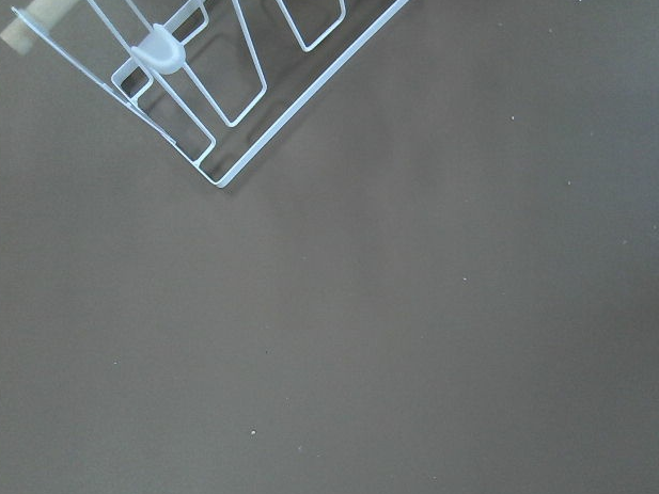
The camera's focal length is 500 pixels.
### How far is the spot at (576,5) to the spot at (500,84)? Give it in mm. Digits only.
88

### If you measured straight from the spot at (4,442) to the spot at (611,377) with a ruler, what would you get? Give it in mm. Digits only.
473

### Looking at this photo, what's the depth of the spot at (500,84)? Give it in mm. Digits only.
392

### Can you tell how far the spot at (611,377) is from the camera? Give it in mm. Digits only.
364

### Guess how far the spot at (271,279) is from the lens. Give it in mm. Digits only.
392

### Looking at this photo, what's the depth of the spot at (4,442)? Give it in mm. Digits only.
396

